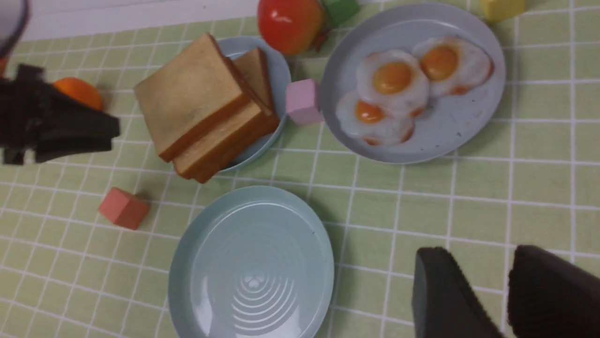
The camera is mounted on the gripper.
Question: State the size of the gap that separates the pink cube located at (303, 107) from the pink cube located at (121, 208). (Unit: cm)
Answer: Approximately 21.4 cm.

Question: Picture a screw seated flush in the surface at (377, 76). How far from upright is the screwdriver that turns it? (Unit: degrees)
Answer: Approximately 14 degrees.

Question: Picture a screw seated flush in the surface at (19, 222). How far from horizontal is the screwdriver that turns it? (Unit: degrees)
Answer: Approximately 90 degrees.

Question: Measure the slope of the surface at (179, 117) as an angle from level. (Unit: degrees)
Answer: Approximately 7 degrees.

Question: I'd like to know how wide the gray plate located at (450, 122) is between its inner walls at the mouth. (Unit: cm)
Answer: Approximately 17.9 cm.

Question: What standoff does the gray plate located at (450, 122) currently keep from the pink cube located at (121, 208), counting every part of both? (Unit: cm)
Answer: Approximately 24.7 cm.

